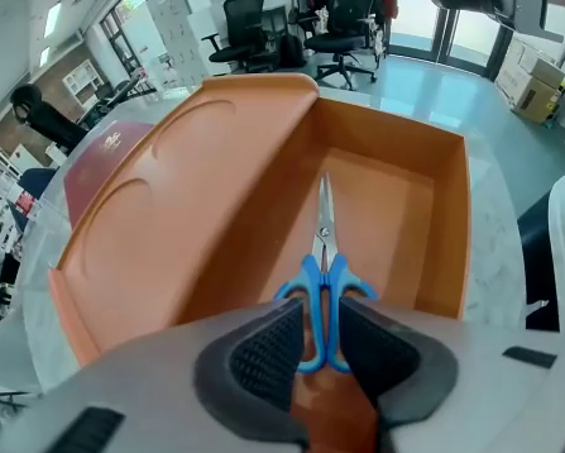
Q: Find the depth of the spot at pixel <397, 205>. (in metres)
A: Approximately 0.14m.
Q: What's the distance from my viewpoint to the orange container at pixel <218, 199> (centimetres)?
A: Approximately 11cm.
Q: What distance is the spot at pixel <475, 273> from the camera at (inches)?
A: Approximately 4in.
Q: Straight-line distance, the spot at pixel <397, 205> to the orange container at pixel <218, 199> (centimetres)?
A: Approximately 14cm.
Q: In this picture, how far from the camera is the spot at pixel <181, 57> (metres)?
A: Approximately 2.43m.
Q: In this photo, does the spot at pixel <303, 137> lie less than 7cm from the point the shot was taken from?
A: No.
